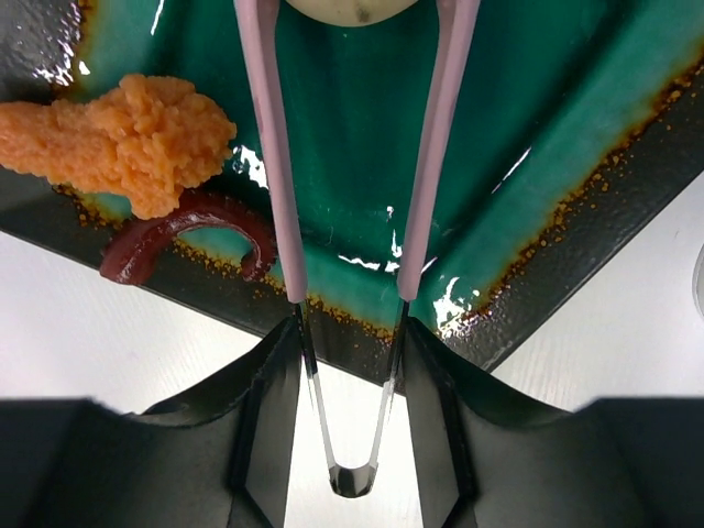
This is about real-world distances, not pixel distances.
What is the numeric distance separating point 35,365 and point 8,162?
0.488 ft

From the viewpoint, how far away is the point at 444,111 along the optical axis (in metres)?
0.109

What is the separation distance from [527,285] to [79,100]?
16.7cm

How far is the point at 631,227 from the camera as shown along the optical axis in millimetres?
145

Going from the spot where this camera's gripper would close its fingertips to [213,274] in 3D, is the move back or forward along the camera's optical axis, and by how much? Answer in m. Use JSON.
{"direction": "forward", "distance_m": 0.019}

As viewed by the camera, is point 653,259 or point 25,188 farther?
point 653,259

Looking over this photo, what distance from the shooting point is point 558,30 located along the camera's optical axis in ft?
0.405

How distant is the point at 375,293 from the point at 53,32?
0.444 ft

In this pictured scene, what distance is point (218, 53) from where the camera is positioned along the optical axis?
0.437 ft

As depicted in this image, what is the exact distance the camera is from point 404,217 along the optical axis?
0.161 metres

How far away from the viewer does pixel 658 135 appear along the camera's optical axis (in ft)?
0.433

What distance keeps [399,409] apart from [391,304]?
0.260 ft

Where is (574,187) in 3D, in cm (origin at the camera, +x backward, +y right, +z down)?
(-14.5, 7.4, -2.8)

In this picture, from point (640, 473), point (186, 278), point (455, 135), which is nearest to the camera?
point (640, 473)

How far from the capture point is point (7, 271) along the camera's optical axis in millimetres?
194

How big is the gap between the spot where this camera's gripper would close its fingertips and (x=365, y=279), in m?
0.030

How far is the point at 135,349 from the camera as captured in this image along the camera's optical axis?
0.217 metres

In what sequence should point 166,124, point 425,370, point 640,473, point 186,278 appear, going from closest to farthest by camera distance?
point 640,473 → point 425,370 → point 166,124 → point 186,278

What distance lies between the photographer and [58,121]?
12.6 cm

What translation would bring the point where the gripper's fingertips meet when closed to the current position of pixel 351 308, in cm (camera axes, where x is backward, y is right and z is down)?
(-3.0, 0.0, -0.3)

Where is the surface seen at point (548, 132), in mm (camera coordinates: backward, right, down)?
(-139, 63, -44)

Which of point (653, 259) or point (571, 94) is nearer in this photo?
point (571, 94)

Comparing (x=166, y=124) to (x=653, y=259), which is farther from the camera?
(x=653, y=259)

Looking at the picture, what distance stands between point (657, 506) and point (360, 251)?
0.143m

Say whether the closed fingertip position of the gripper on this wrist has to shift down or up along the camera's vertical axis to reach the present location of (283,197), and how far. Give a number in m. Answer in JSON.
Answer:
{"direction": "up", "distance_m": 0.039}

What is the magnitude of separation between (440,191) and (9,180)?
149 mm

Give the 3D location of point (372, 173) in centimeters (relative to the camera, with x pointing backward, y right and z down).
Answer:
(-15.2, 0.6, -3.4)
